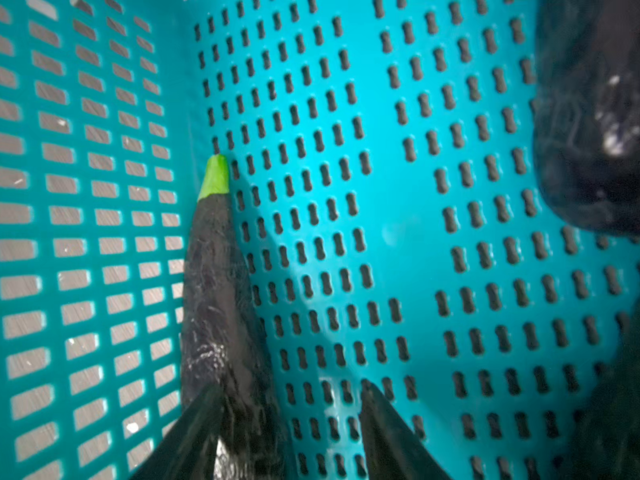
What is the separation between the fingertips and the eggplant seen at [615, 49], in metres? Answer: About 0.125 m from the eggplant seen at [615, 49].
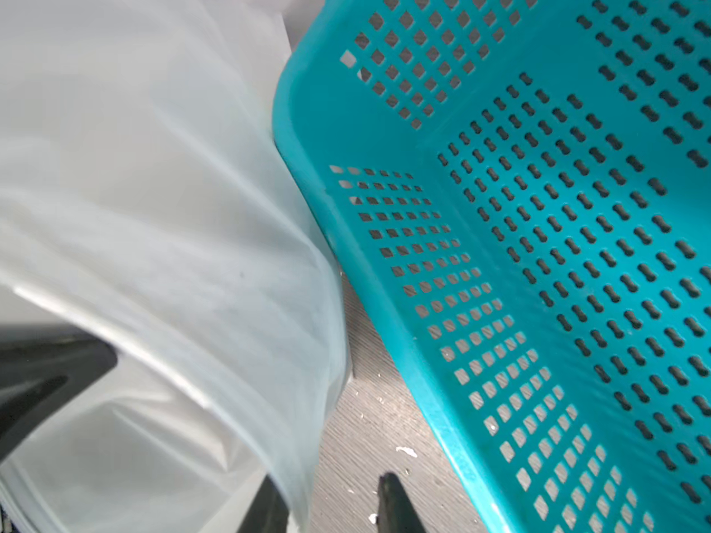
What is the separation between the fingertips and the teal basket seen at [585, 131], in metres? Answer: About 0.213 m from the teal basket seen at [585, 131].
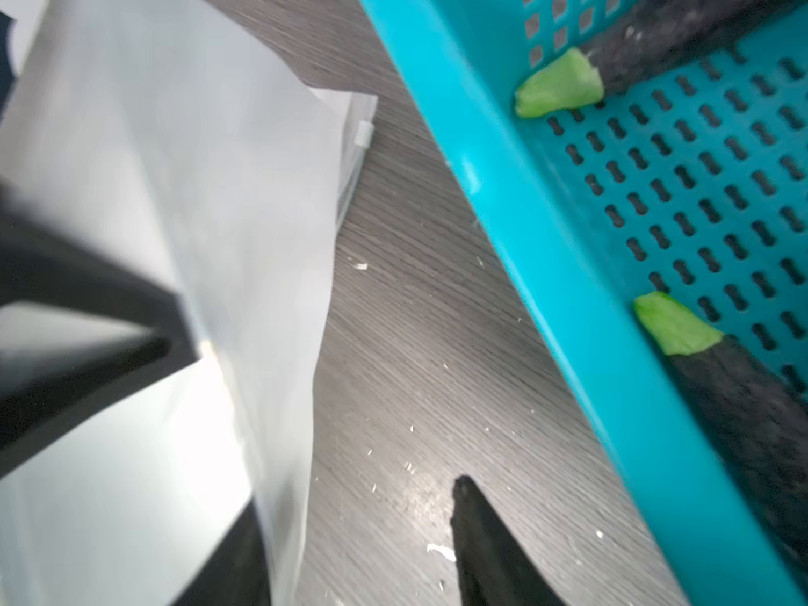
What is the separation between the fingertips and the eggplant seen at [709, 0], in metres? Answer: About 0.178 m from the eggplant seen at [709, 0].
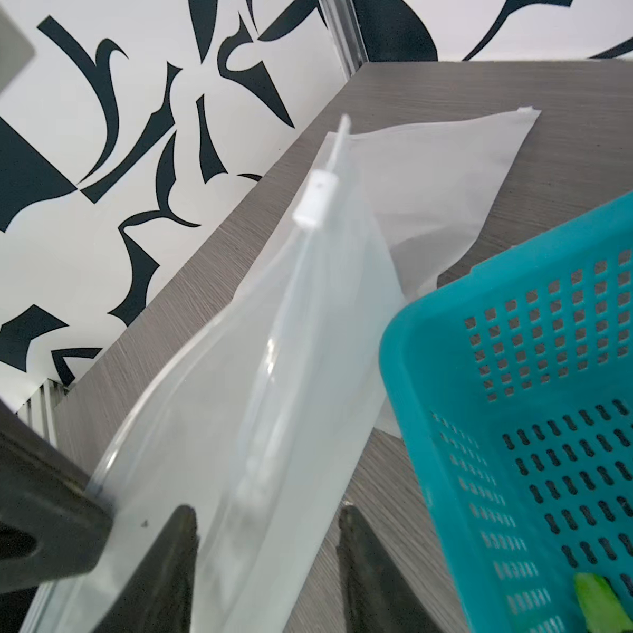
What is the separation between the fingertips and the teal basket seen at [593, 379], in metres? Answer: About 0.232 m from the teal basket seen at [593, 379].
